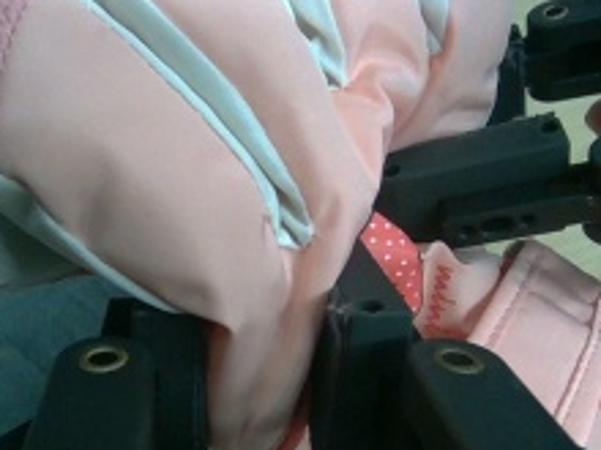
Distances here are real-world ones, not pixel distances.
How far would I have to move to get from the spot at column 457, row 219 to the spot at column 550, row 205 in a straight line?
About 0.026 m, straight-line.
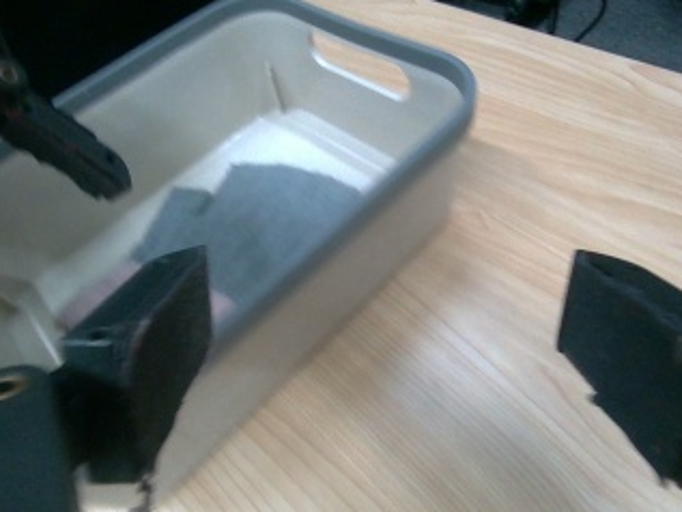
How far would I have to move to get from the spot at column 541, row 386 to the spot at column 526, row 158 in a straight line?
About 0.152 m, straight-line.
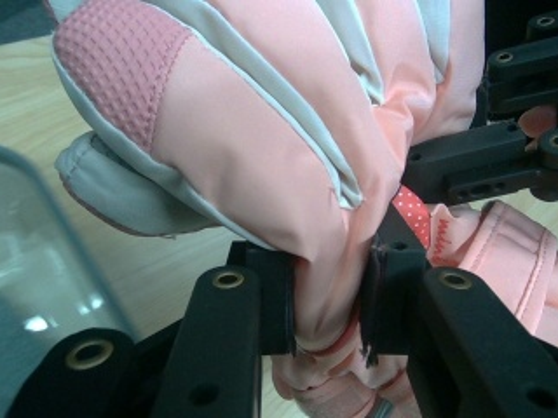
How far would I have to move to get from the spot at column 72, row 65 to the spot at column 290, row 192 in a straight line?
About 0.044 m, straight-line.
